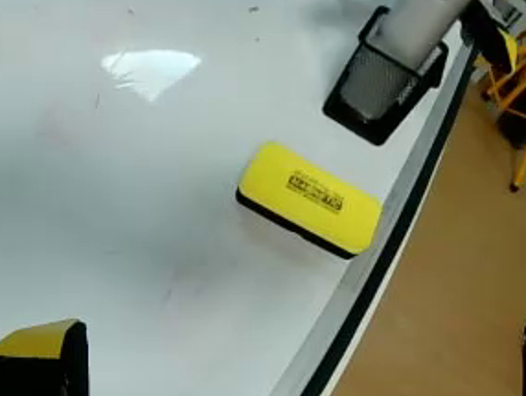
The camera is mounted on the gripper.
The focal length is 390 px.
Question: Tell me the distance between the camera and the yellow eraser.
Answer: 29.1cm.

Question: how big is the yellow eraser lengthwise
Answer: 11.0cm.

